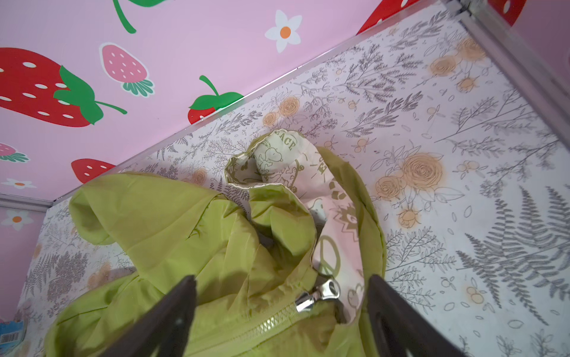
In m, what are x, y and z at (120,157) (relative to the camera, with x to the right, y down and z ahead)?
(-0.440, -0.043, 0.548)

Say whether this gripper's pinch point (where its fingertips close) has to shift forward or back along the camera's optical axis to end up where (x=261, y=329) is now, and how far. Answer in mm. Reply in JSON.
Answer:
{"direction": "forward", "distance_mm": 87}

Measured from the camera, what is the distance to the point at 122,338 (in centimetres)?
6.1

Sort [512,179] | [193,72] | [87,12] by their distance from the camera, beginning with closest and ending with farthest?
[512,179]
[87,12]
[193,72]

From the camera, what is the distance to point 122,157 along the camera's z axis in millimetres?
548

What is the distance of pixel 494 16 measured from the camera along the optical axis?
0.904 ft

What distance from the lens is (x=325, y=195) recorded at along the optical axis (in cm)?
21.1

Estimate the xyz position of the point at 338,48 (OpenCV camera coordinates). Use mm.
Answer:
(101, -209, 355)

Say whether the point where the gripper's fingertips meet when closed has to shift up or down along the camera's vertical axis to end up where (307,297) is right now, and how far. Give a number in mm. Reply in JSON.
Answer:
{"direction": "down", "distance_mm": 49}

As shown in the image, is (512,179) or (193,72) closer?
(512,179)

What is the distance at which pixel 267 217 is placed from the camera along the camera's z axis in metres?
0.229

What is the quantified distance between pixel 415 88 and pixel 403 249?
200 mm

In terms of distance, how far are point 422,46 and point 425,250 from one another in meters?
0.264

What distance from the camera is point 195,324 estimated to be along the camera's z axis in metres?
0.223

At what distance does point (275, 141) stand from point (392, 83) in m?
0.193

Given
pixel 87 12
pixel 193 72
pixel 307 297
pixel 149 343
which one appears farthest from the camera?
pixel 193 72

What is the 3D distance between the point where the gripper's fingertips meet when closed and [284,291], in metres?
0.099

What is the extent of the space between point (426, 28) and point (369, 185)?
23.9 centimetres

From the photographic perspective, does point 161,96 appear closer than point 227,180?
No

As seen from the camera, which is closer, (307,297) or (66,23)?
(307,297)

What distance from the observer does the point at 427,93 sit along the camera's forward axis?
10.41 inches

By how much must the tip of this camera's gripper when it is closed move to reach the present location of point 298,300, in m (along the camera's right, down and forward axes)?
(0.016, 0.052, 0.080)

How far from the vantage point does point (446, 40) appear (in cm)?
27.6

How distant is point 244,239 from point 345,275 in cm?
12.3

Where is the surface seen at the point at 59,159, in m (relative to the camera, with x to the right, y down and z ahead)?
(-0.577, -0.037, 0.519)

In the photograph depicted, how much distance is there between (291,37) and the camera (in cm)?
34.7

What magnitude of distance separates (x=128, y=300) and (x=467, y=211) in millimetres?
481
